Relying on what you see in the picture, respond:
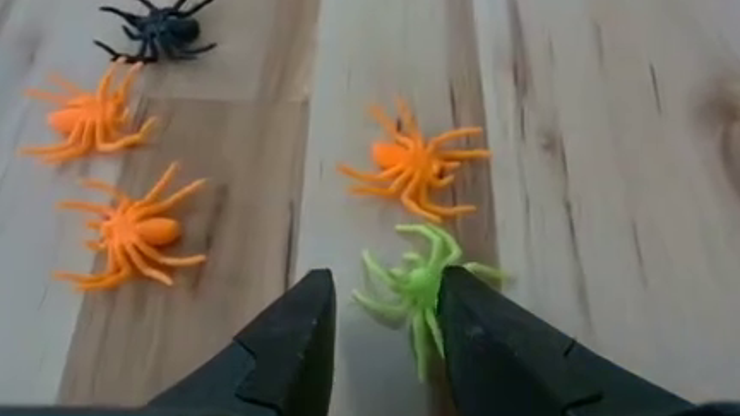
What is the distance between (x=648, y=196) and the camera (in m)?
0.133

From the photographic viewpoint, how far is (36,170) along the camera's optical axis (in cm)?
12.8

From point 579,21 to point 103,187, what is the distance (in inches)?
5.29

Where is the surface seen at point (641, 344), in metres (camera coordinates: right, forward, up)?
(0.055, 0.116, -0.028)

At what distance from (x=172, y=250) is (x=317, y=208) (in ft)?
0.110

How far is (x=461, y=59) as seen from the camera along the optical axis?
5.91 inches

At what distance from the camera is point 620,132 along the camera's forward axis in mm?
141

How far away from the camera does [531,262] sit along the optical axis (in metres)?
0.123

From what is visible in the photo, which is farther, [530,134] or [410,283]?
[530,134]

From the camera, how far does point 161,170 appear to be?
0.425ft

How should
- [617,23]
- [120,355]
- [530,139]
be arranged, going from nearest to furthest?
1. [120,355]
2. [530,139]
3. [617,23]

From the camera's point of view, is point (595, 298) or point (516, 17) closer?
point (595, 298)

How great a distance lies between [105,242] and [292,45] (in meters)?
0.071

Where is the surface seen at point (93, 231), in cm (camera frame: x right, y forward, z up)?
(-6.2, 12.1, -0.5)

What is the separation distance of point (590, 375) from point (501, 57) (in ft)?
0.340

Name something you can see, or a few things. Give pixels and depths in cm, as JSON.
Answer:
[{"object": "light green spider", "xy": [417, 276], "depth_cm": 11.8}, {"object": "black spider", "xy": [156, 29], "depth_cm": 14.6}]

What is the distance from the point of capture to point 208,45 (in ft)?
0.487

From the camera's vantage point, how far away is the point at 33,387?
105 mm
